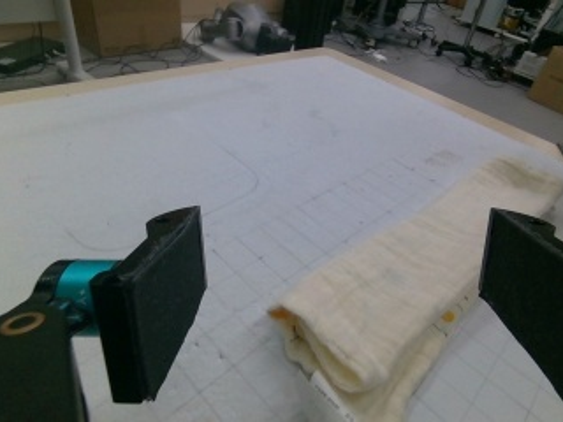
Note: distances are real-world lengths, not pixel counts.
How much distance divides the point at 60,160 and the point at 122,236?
0.105 m

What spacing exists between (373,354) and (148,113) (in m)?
0.318

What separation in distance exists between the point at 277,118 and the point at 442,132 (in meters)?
0.199

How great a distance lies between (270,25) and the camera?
2445mm

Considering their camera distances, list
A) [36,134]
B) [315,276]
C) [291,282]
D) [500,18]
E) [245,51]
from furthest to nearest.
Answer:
1. [500,18]
2. [245,51]
3. [36,134]
4. [291,282]
5. [315,276]

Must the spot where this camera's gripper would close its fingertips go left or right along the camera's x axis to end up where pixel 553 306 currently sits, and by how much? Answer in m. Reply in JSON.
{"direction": "right", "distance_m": 0.037}

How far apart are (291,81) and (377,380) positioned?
0.418m

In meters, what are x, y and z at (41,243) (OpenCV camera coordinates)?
(-0.146, 0.020, 0.241)

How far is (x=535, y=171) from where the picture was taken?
338 mm

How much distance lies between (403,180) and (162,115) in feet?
0.802

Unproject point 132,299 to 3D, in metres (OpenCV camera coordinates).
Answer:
(-0.025, 0.015, 0.067)

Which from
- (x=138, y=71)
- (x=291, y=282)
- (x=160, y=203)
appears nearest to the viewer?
(x=291, y=282)

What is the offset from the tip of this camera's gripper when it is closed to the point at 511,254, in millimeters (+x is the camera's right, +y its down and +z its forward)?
(37, 3, -26)

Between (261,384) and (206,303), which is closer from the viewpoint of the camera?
(261,384)

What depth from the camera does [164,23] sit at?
91.68 inches

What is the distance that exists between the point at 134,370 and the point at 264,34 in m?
2.586

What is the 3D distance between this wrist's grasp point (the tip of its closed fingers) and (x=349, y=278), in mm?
114

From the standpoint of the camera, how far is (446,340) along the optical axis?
215mm

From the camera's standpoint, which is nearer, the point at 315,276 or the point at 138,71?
the point at 315,276

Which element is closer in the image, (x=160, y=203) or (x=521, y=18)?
(x=160, y=203)

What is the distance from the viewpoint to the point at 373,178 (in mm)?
347

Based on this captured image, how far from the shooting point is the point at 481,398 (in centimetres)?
19.2

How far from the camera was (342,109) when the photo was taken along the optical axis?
458 mm

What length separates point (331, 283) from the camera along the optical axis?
0.214 meters

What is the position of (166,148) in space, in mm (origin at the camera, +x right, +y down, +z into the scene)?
(-100, -55, 341)

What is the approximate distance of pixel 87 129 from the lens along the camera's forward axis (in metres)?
0.350

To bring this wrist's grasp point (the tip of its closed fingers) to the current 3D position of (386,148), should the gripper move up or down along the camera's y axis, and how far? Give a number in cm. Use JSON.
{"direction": "up", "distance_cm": 7.3}
